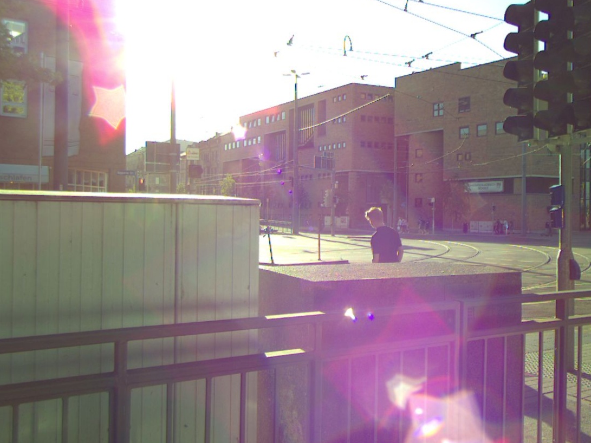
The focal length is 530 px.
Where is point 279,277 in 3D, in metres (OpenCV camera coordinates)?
(-0.40, 1.30, 13.03)

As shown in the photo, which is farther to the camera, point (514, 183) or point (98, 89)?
point (514, 183)

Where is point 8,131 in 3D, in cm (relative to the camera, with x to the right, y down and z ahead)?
(-1352, -410, 2524)

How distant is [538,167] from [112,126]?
51.2 metres

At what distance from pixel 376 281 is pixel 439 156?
6927cm

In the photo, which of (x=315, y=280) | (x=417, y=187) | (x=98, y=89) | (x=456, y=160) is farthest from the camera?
(x=417, y=187)

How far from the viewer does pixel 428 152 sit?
240 ft

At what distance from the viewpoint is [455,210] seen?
68877mm

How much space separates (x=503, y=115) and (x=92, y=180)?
2711 centimetres

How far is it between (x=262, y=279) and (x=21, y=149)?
18.3 meters

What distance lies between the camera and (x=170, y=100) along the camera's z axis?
106 ft

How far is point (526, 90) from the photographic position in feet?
16.7

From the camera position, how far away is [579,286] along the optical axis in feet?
38.7

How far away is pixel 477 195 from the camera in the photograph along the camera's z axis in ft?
218

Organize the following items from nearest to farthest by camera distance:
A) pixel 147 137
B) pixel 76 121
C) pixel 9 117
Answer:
pixel 76 121 < pixel 9 117 < pixel 147 137

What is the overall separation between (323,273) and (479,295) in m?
4.48

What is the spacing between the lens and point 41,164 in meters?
25.8

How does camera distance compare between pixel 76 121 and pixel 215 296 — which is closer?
pixel 215 296

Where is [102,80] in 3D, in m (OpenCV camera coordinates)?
(-9.84, -6.89, 27.15)

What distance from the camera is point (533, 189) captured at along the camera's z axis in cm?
6182

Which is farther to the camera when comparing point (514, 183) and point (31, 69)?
point (514, 183)

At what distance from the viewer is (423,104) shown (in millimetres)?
72672

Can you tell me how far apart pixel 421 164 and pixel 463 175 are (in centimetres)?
656
